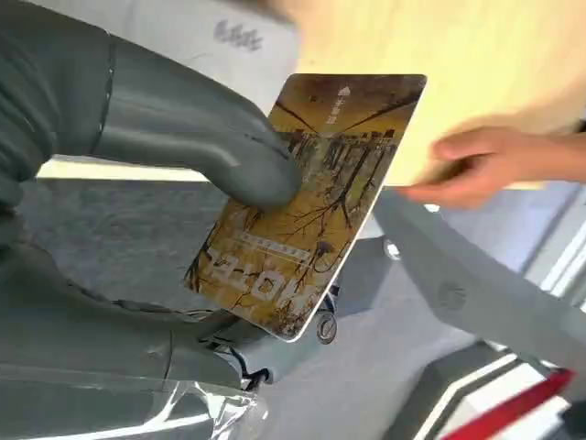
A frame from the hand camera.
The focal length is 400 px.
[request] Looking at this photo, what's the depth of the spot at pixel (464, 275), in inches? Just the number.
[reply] 45.3
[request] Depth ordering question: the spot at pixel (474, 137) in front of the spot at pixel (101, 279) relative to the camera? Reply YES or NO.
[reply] YES
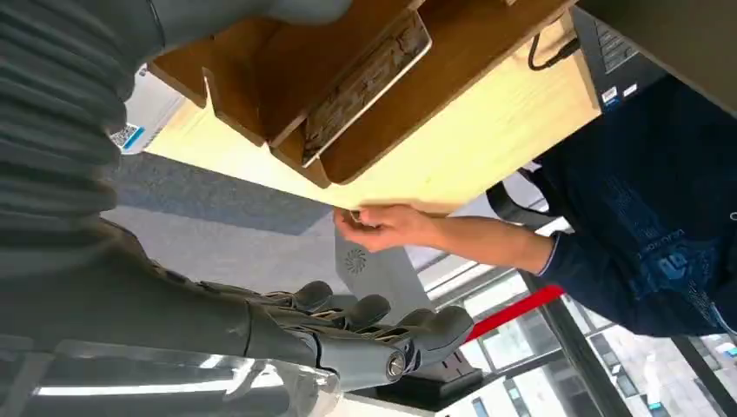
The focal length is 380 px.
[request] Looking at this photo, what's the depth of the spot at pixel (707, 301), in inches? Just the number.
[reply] 20.5
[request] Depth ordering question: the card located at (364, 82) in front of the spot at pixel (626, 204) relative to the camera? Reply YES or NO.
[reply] YES
